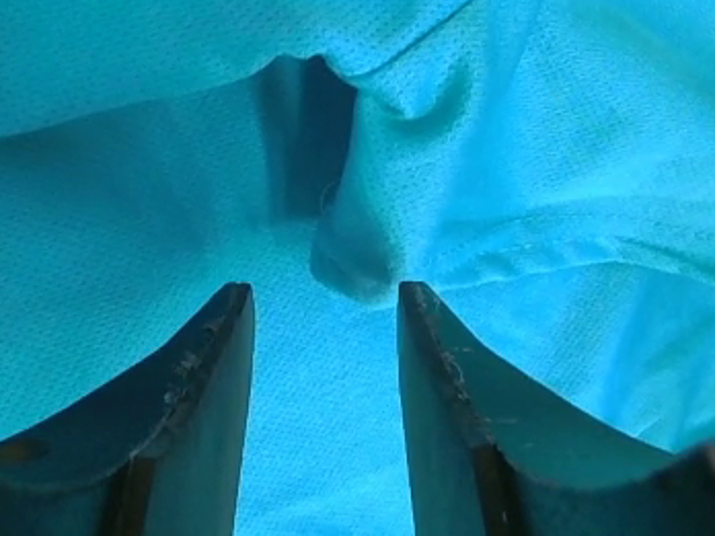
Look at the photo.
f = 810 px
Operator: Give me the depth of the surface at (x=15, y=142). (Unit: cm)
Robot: Approximately 13.0 centimeters.
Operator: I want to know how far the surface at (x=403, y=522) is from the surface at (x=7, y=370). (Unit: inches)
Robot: roughly 4.7 inches
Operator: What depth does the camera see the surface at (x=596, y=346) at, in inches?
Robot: 8.9 inches.
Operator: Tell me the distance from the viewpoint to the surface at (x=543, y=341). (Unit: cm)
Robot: Looks like 21.8 centimeters.
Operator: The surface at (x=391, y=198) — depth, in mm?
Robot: Roughly 151 millimeters.
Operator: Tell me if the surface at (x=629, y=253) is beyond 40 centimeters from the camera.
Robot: no
